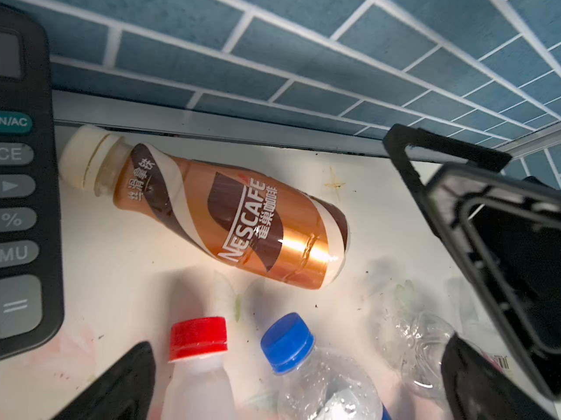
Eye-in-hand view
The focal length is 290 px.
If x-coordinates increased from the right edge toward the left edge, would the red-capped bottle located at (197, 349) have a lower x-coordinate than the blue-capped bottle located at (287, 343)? no
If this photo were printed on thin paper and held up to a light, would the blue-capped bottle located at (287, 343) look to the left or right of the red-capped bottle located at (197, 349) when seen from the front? right
